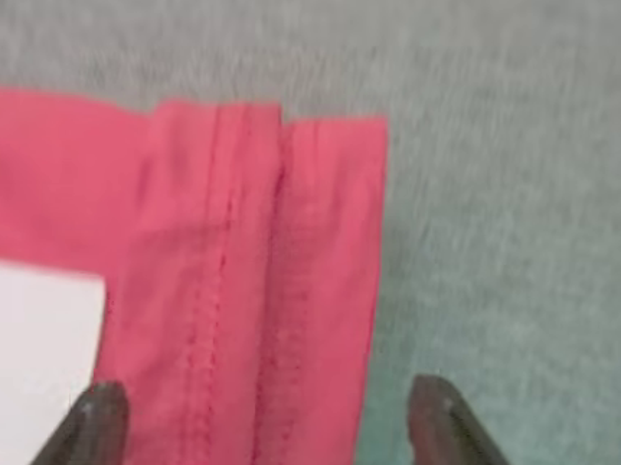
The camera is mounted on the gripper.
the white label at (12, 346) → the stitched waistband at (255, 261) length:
42 millimeters.
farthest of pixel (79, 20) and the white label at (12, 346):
Pixel (79, 20).
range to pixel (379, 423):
132 millimeters.
